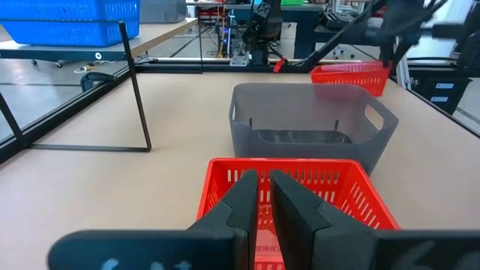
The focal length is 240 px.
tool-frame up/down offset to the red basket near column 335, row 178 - 7.4 cm down
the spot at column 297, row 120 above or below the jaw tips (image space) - above
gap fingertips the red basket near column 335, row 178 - 17.4 cm
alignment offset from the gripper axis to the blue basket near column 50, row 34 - 28.6 cm to the left, 7.7 cm up
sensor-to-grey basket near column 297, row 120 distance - 41.8 cm
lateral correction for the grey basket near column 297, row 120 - right
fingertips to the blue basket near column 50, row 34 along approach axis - 27.7 cm
